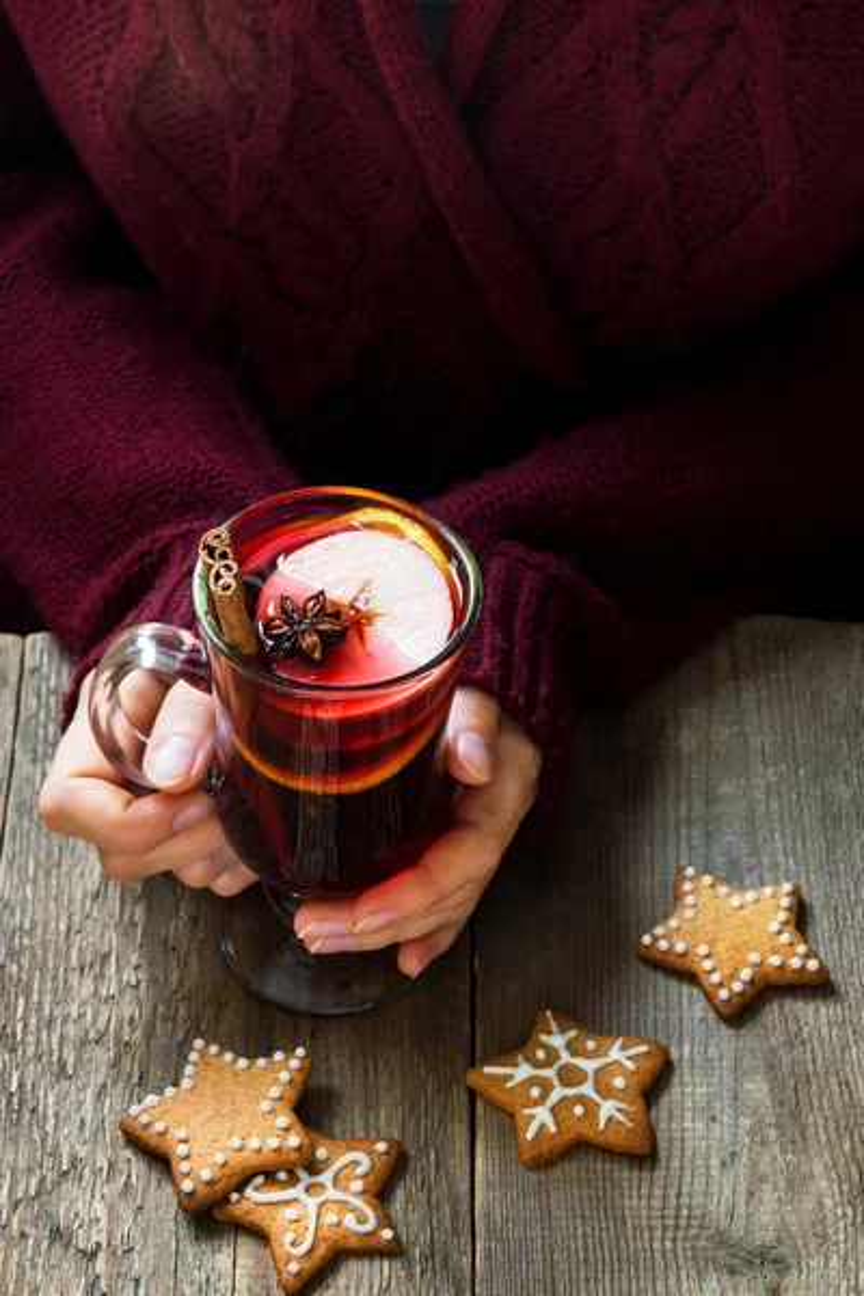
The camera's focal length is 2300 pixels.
Query: Tell me the distance from the camera to the star anise @ 303,627.
[A] 64.7 centimeters
[B] 29.5 centimeters
[C] 13.4 centimeters
Result: [A] 64.7 centimeters
Query: How far is the cinnamon stick @ 232,608 from where the picture was taken?
[A] 63.7 centimeters
[B] 90.2 centimeters
Result: [A] 63.7 centimeters
Query: What depth does the camera see the gingerbread star cookie @ 573,1089 at?
[A] 153.3 centimeters
[B] 73.5 centimeters
[C] 35.2 centimeters
[D] 320.0 centimeters
Result: [B] 73.5 centimeters
Query: Determine whether the glass mug @ 307,754 is located at a distance greater than 170 centimeters from the camera.
[A] No
[B] Yes
Result: [A] No
Query: From the viewpoint of this shot, is pixel 221,264 under 100 centimeters away?
[A] No
[B] Yes
Result: [B] Yes
Query: Distance of pixel 843,871 from the lens?
[A] 119.2 centimeters
[B] 79.5 centimeters
[C] 178.8 centimeters
[D] 268.1 centimeters
Result: [B] 79.5 centimeters
Query: Quick one: depth of pixel 115,1040?
[A] 314.4 centimeters
[B] 153.0 centimeters
[C] 36.2 centimeters
[D] 74.4 centimeters
Result: [D] 74.4 centimeters
Query: Say the depth of pixel 3,729.
[A] 123.1 centimeters
[B] 82.2 centimeters
[C] 184.5 centimeters
[D] 54.9 centimeters
Result: [B] 82.2 centimeters
